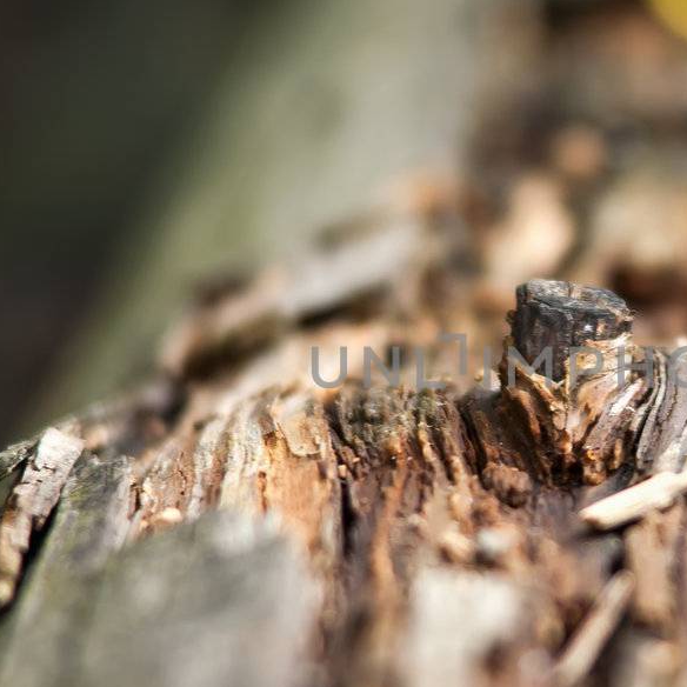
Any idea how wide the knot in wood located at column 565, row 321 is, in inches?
0.5 in
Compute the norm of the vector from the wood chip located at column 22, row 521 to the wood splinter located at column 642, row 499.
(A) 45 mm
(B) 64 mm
B
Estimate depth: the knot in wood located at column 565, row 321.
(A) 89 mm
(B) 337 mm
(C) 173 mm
C
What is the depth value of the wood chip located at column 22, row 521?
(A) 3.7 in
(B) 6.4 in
B
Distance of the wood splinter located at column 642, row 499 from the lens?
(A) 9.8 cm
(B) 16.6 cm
B
